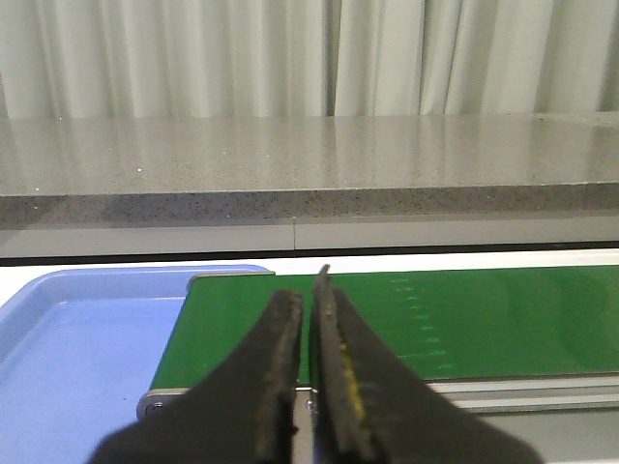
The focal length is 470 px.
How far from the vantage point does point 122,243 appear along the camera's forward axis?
0.620 metres

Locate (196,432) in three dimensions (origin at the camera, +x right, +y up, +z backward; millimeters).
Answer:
(-15, -29, -61)

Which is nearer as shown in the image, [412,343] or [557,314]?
[412,343]

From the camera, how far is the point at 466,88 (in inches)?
47.75

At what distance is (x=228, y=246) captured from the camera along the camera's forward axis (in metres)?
0.631

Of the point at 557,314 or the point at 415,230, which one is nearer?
the point at 557,314

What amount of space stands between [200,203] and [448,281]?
12.69 inches

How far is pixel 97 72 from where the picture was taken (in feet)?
3.774

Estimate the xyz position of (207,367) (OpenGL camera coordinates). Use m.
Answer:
(-0.069, -0.105, -0.318)

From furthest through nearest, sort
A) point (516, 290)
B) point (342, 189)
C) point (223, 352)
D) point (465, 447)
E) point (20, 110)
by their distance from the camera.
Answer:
point (20, 110), point (342, 189), point (516, 290), point (223, 352), point (465, 447)

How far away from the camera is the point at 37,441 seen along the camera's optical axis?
34.7cm

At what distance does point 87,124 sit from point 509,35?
3.407 ft

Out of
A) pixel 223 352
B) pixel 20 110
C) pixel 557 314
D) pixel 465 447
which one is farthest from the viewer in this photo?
pixel 20 110

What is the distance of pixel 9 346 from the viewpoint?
437 mm

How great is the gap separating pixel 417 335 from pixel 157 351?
0.244 m

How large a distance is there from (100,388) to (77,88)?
944mm

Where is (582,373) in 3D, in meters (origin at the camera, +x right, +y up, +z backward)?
(0.175, -0.105, -0.308)

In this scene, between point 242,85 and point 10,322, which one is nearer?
point 10,322

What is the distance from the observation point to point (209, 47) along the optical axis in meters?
1.142

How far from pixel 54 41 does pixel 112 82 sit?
148 mm

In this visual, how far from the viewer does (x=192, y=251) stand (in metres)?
0.631

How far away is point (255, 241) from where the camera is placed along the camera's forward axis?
0.630 m

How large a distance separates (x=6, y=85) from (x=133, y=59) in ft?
0.950
